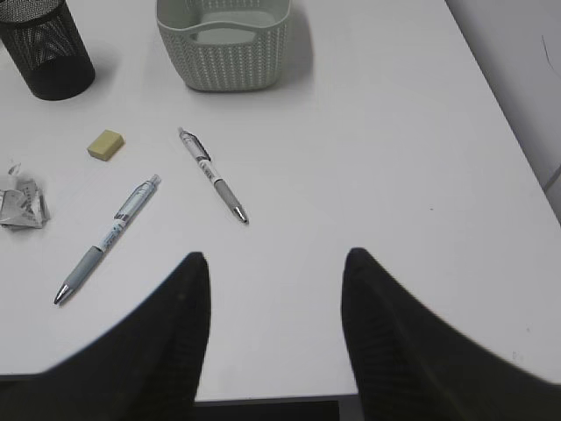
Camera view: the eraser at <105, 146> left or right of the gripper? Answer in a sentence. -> Compared with the jaws, the eraser at <105, 146> is off to the left.
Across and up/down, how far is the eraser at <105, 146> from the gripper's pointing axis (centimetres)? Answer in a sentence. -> In the gripper's frame, pointing the fingers straight at the eraser at <105, 146> calls for a shift of 17.3 cm to the left and 6.7 cm down.
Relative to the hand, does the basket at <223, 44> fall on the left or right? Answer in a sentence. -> To reach the basket at <223, 44>, the hand has to go left.
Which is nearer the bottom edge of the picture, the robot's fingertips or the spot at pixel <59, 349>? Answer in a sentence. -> The spot at pixel <59, 349> is nearer the bottom of the picture than the robot's fingertips.
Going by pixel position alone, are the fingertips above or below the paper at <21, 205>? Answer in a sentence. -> In the photo, the fingertips are below the paper at <21, 205>.
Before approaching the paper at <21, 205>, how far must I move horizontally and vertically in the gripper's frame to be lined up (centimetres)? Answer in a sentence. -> To line the gripper up with the paper at <21, 205> in its own frame, it should move 22.9 cm to the left and 9.9 cm down.
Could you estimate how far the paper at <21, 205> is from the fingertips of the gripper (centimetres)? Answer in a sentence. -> Measured from the fingertips, the paper at <21, 205> is 36.2 cm away.
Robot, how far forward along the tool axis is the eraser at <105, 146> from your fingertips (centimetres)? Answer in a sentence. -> Only counting the approach direction, the eraser at <105, 146> is forward of the fingertip plane by 33.6 cm.
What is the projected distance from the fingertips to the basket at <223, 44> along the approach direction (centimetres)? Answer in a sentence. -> Only counting the approach direction, the basket at <223, 44> is forward of the fingertip plane by 37.7 cm.
